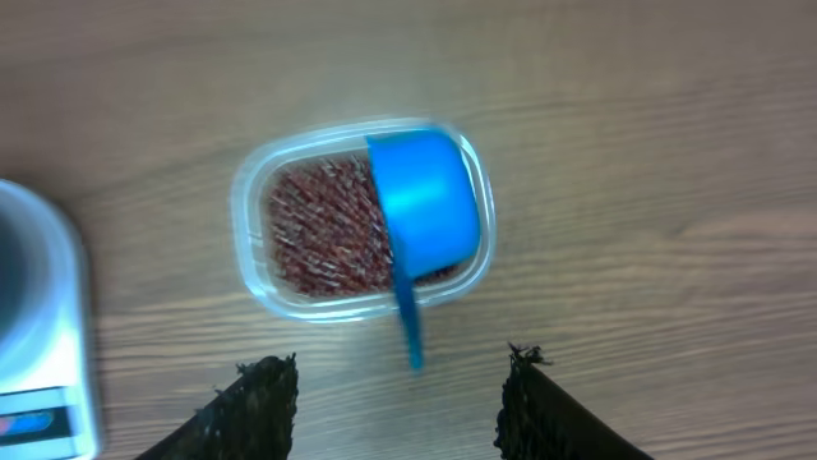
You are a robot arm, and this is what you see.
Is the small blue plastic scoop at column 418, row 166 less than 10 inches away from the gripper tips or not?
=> yes
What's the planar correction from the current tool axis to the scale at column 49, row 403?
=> left by 10.3 inches and down by 6.7 inches
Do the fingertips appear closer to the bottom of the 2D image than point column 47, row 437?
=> no
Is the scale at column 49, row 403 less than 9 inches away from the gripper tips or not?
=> no
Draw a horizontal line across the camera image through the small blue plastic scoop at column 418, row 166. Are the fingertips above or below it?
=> below
